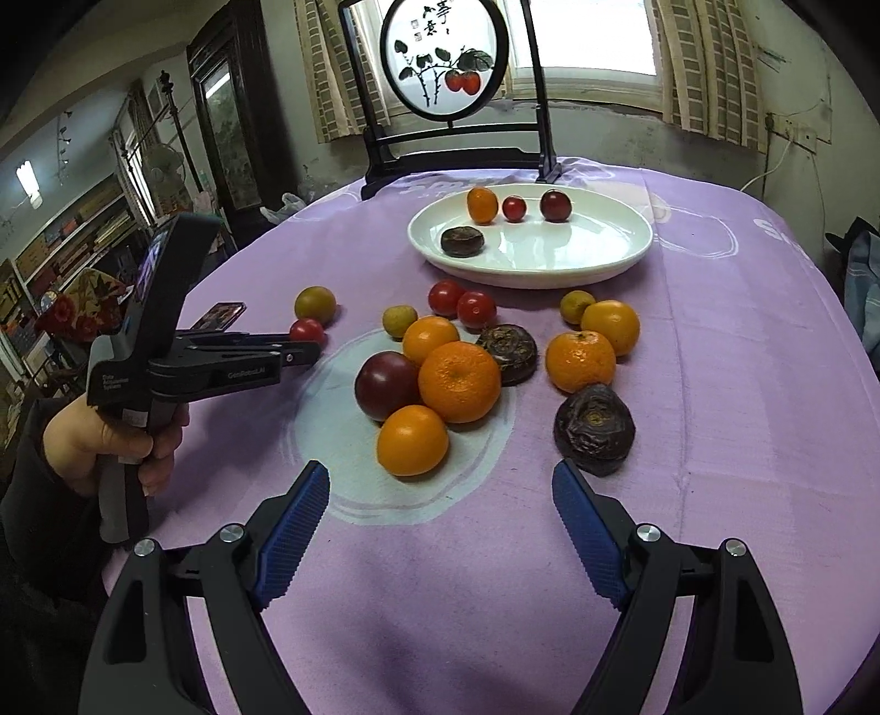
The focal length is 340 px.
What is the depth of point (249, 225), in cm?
151.8
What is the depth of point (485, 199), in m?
0.349
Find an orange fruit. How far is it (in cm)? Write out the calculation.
Location: (413, 440)
Endpoints: (384, 468), (440, 416)
Span in pixels = √((440 - 384)² + (468 - 416)²) = 76 px
True span ≈ 3.9 cm
Distance from the camera = focal length × true span / span in pixels = 340 × 3.9 / 76 = 17.4 cm
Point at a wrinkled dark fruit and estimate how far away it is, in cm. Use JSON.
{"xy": [594, 429], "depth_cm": 15.1}
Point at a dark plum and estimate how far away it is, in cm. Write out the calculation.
Location: (386, 385)
Endpoints: (356, 400), (418, 368)
Span in pixels = √((418 - 356)² + (400 - 368)²) = 70 px
True span ≈ 4.1 cm
Distance from the camera = focal length × true span / span in pixels = 340 × 4.1 / 70 = 19.9 cm
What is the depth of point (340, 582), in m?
0.139
